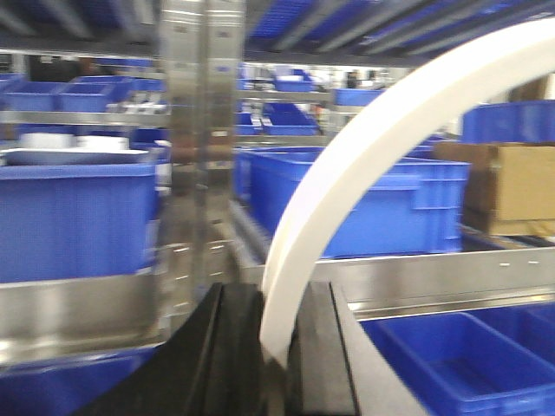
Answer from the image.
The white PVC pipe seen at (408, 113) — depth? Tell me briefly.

0.078 m, roughly.

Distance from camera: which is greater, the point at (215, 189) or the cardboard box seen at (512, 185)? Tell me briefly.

It's the cardboard box seen at (512, 185).

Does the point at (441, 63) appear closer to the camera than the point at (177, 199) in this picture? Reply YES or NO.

YES

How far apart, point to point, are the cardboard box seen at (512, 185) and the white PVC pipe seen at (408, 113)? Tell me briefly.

Approximately 0.907 m.

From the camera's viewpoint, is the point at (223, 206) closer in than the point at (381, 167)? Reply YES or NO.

NO

